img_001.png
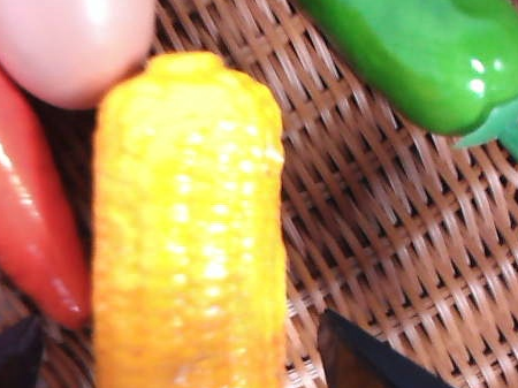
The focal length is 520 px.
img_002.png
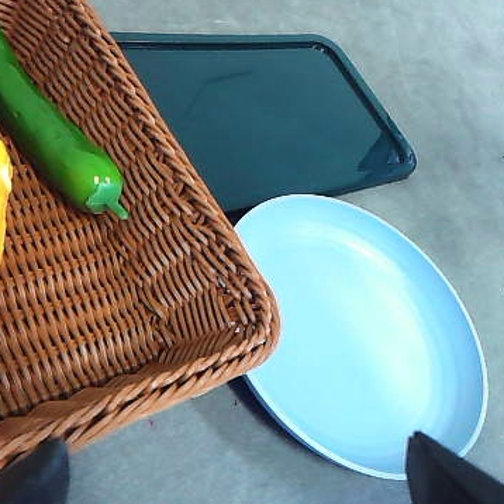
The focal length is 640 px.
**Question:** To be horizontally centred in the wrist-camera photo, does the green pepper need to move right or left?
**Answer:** right

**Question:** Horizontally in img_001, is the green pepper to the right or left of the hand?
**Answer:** right

